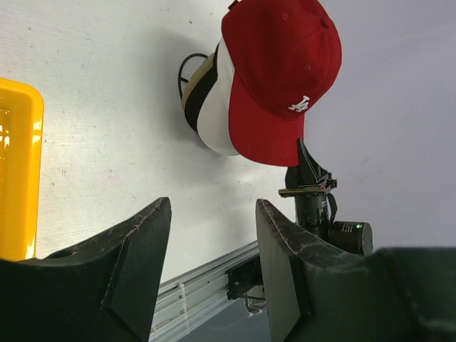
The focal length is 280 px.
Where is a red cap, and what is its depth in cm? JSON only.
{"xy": [282, 43], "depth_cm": 35.8}
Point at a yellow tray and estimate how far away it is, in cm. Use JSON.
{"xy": [21, 102], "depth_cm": 28.9}
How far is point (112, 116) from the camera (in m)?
0.42
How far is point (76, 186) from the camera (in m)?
0.38
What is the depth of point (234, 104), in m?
0.41
